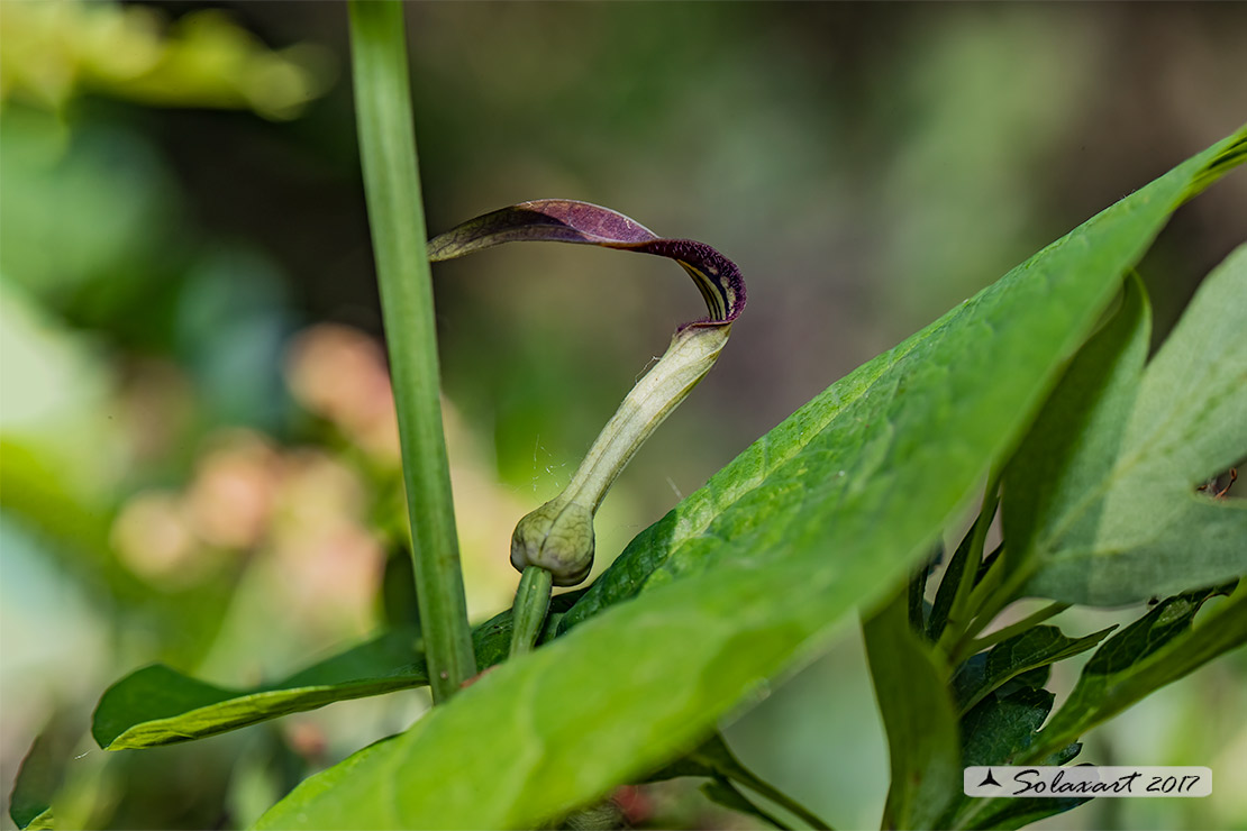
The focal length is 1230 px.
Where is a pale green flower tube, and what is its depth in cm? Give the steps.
Pixel: (638, 412)
Edge pixels: (530, 648), (627, 218)
Span in the image = sqrt((627 - 530)^2 + (648 - 218)^2) = 441 px
Real span ≈ 3.5 cm
Depth = focal length * real span / span in the image = 1230 * 3.5 / 441 = 9.8 cm
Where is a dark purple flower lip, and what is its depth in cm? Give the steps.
Pixel: (600, 235)
Edge pixels: (438, 235), (743, 280)
Span in the image = sqrt((743 - 438)^2 + (280 - 235)^2) = 308 px
Real span ≈ 2.4 cm
Depth = focal length * real span / span in the image = 1230 * 2.4 / 308 = 9.6 cm
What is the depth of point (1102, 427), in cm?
8.3
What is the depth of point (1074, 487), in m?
0.083
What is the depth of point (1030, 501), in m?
0.084
